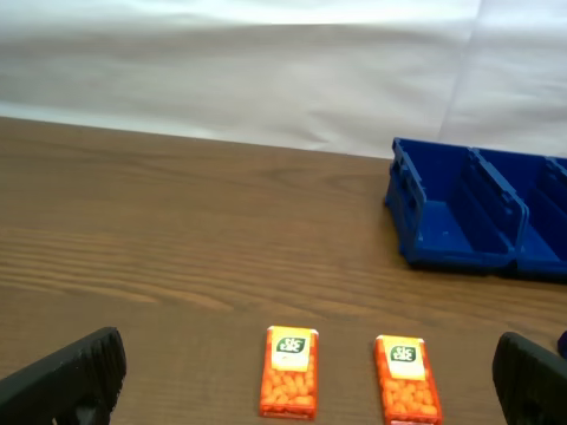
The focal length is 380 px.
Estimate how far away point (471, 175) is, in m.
0.444
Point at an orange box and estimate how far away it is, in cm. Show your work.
Location: (289, 372)
Endpoints: (263, 370), (316, 374)
Size in pixels = √((316 − 263)² + (374 − 370)²) = 53 px
Actual size ≈ 3.6 cm
Distance = focal length × actual size / size in pixels = 380 × 3.6 / 53 = 25.8 cm
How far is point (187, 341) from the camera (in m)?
0.286
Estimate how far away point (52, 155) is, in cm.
50.9
